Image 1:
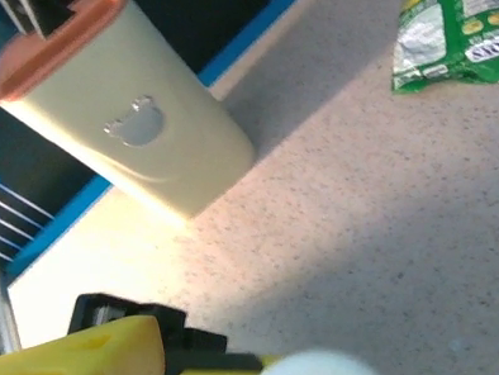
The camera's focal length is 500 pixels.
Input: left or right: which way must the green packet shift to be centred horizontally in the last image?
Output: left
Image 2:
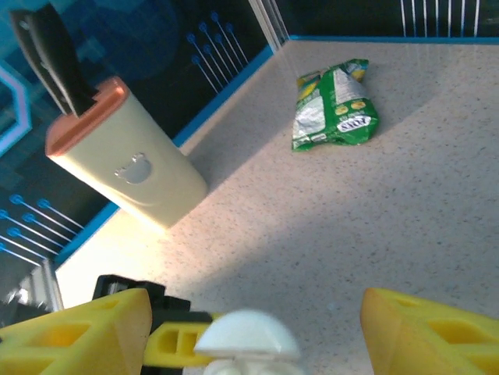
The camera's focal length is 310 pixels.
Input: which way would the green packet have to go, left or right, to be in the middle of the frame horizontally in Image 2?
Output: left
